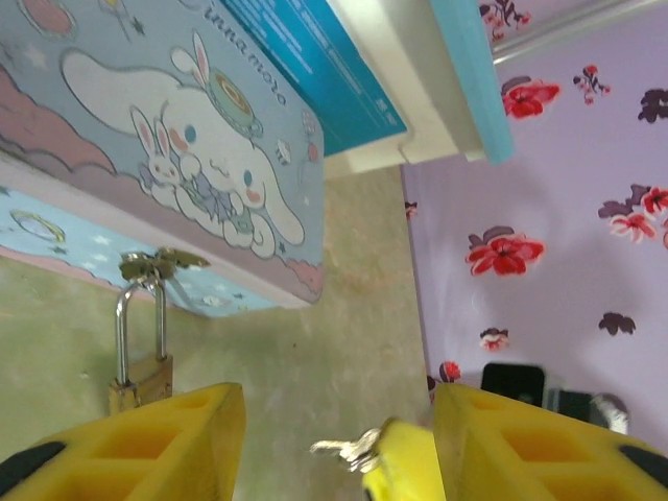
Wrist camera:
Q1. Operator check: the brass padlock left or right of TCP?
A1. left

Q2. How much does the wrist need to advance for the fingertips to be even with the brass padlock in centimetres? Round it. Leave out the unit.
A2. 6

